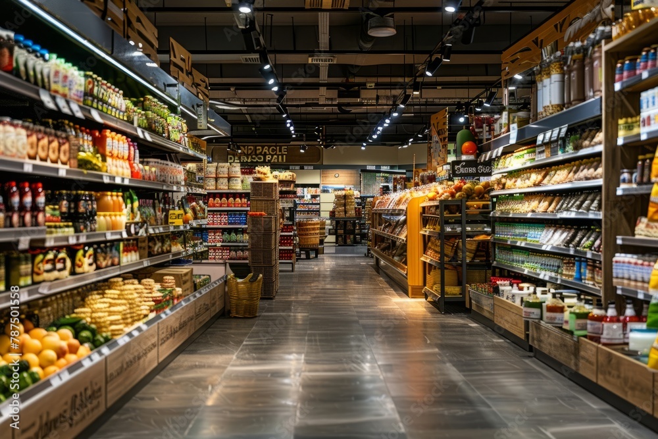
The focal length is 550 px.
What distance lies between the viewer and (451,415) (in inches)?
143

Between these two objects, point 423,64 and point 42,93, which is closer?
point 42,93

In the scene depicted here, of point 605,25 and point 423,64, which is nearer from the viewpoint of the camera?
point 605,25

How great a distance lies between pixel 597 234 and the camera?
183 inches

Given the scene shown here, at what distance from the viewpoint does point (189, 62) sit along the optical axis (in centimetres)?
714

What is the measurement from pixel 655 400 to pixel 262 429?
7.62ft

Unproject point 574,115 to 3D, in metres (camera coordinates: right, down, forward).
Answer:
(2.15, -0.91, 4.83)

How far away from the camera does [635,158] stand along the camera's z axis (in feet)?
14.0

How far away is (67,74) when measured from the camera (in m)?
3.48

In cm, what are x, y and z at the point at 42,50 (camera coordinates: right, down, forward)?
(-172, -101, 330)

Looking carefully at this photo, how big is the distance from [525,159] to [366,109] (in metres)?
13.6

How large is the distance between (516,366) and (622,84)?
2474 mm

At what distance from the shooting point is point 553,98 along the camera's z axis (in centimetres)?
529

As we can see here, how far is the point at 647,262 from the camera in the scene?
3814 millimetres

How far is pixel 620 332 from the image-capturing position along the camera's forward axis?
3.83 meters

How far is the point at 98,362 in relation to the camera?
3342mm

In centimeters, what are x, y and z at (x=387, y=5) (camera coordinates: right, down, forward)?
(110, -398, 1025)

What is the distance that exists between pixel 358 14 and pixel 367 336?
7.27 metres

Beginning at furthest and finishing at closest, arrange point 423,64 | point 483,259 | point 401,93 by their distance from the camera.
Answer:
1. point 401,93
2. point 423,64
3. point 483,259

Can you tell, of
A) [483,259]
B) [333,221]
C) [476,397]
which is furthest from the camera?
[333,221]

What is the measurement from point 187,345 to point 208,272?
2078mm

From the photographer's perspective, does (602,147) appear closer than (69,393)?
No

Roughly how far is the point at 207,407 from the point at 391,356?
2055 mm
